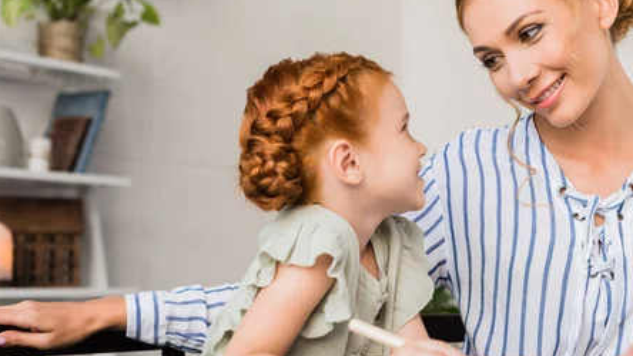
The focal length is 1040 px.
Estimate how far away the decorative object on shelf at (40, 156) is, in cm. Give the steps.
Edges: (40, 135), (38, 171)
True size ≈ 10.1 cm
Apparent size = sqrt((40 - 38)^2 + (171 - 135)^2) = 36 px
Distance from the camera = focal length * true size / apparent size = 1040 * 10.1 / 36 = 291.8 cm
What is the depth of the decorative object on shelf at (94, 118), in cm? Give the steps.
Edges: (85, 90), (64, 171)
True size ≈ 24.1 cm
Apparent size = sqrt((85 - 64)^2 + (171 - 90)^2) = 84 px
Distance from the camera = focal length * true size / apparent size = 1040 * 24.1 / 84 = 298.4 cm
